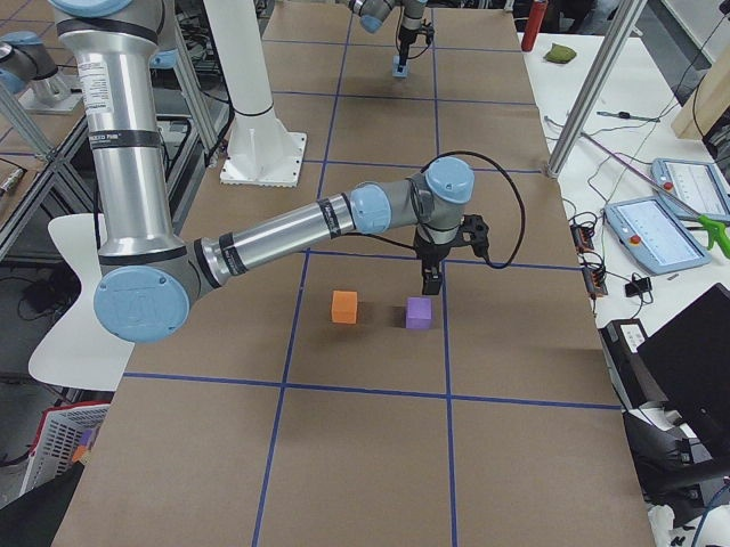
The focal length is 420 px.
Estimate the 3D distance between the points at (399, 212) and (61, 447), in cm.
174.9
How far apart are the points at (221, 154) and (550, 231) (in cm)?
111.6
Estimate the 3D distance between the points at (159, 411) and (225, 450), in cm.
18.9
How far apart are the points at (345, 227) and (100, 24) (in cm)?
44.6
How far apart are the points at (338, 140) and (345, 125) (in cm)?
8.6
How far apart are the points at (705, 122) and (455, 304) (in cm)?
136.1
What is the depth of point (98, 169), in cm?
56.3
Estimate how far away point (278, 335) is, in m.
1.097
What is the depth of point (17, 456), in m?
1.588
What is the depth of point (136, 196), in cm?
57.0
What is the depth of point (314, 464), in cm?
91.9
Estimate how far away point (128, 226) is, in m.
0.572
